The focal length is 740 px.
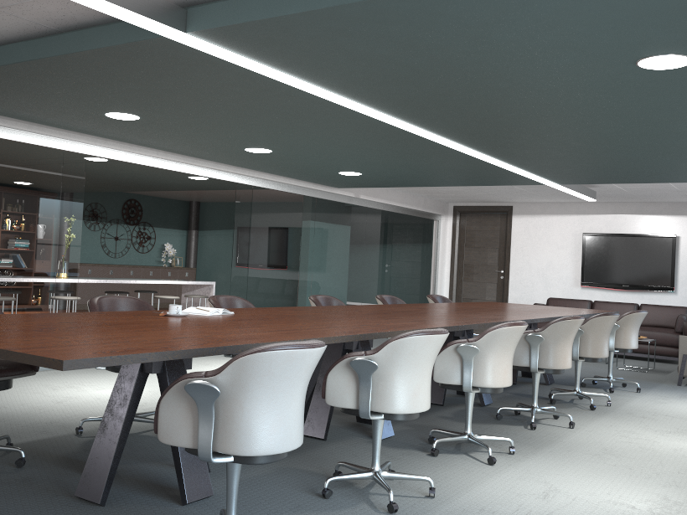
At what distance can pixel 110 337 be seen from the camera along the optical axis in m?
2.69

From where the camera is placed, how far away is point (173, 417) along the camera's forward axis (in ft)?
7.84

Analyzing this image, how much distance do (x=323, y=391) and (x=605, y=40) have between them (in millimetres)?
1930

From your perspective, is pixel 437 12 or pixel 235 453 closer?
pixel 235 453

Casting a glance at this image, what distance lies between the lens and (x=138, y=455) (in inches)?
148

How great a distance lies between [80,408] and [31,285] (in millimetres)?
1744

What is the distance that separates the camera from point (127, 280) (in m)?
9.11

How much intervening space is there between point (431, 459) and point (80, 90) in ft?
10.1

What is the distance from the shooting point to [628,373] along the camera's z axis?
836 cm

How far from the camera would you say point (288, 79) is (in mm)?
4049

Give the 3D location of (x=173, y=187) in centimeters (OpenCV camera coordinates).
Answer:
(-251, -102, 1087)

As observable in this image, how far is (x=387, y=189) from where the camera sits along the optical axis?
10.9 meters

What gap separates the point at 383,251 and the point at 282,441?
8717 mm

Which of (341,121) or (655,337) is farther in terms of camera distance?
(655,337)

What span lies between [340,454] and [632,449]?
1.85 metres

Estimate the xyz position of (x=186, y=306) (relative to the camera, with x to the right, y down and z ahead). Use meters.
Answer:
(-2.15, 0.66, 10.11)

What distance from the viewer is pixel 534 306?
25.8ft

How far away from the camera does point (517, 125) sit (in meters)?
5.06

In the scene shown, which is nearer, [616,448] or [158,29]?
[158,29]

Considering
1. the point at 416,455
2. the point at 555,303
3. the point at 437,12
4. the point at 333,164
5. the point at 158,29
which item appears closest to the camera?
the point at 437,12

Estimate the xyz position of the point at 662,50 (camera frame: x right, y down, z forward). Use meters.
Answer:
(1.40, -0.91, 3.29)

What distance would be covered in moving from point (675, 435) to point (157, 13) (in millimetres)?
4199

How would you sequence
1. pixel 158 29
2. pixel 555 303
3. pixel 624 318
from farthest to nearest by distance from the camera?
pixel 555 303
pixel 624 318
pixel 158 29
